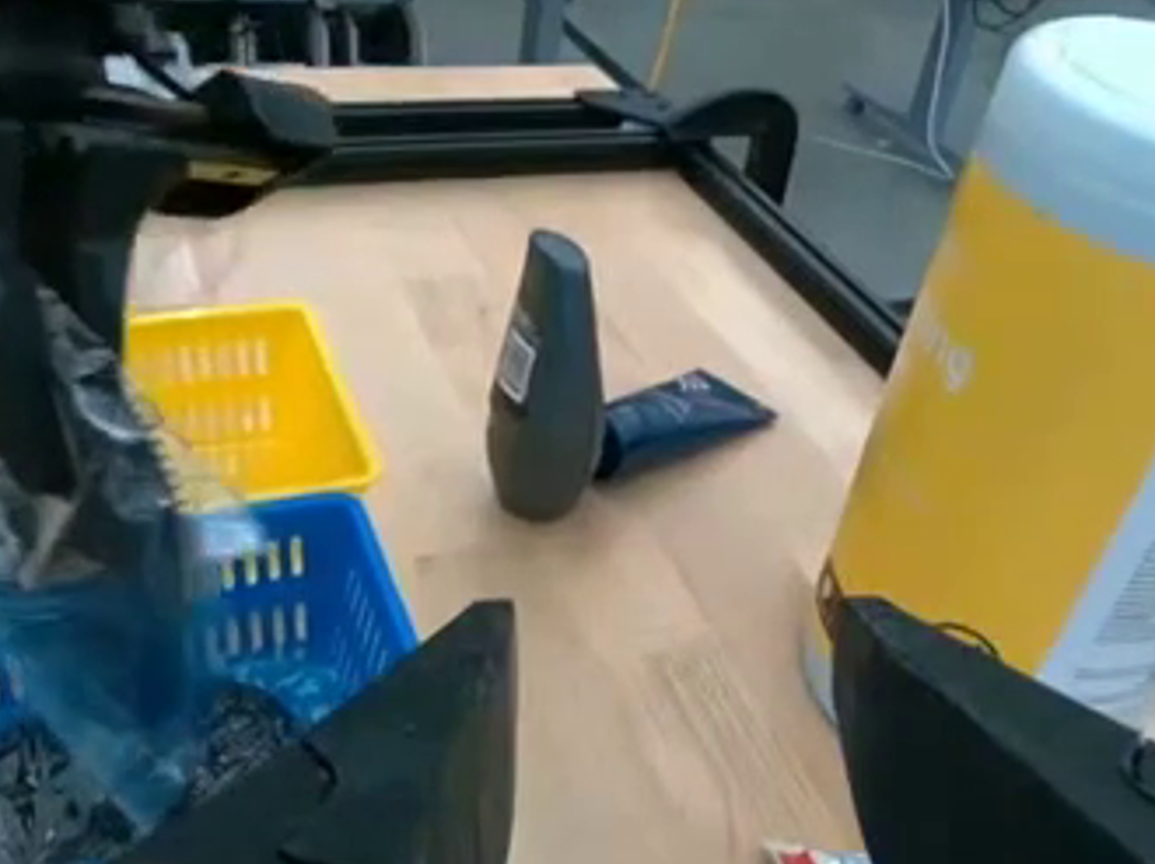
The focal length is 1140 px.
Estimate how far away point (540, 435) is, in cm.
40.5
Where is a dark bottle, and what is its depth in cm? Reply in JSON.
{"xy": [544, 404], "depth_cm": 39.8}
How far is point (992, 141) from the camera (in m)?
0.28
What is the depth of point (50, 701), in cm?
27.3
